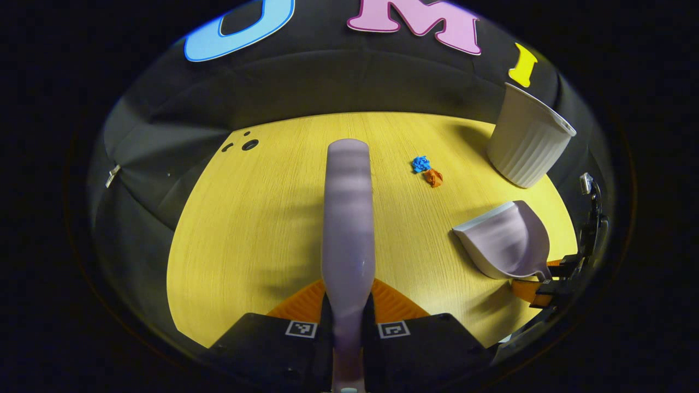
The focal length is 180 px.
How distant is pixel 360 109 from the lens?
0.48m

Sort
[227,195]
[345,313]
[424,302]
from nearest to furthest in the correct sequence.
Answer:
[345,313] < [424,302] < [227,195]

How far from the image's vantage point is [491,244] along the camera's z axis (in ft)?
0.69

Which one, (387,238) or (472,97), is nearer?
(387,238)

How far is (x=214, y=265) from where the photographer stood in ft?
0.74

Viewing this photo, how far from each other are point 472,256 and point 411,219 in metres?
0.13

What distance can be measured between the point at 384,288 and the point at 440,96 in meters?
0.58

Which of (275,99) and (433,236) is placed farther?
(275,99)

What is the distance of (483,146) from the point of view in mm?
393

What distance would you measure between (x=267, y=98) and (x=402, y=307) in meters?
0.59

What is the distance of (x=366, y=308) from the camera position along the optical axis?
3.72 inches

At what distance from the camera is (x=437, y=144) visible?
1.278 feet

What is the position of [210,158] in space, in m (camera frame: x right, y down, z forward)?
(-0.522, -0.177, 0.490)

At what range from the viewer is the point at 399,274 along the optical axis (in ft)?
0.72

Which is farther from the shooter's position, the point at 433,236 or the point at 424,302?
the point at 433,236

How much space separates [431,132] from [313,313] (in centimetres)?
51.6

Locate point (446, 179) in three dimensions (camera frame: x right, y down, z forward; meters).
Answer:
(0.201, -0.046, 0.318)

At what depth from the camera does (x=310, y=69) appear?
1.063 ft

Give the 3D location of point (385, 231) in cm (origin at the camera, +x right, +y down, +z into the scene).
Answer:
(5.7, 5.5, 26.2)

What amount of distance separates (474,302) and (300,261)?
0.932 feet

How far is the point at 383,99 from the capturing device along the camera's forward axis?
43.6cm

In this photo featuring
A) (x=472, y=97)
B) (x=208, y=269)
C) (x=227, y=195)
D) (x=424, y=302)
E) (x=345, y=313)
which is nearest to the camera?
(x=345, y=313)

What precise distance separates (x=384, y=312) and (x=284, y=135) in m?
0.50
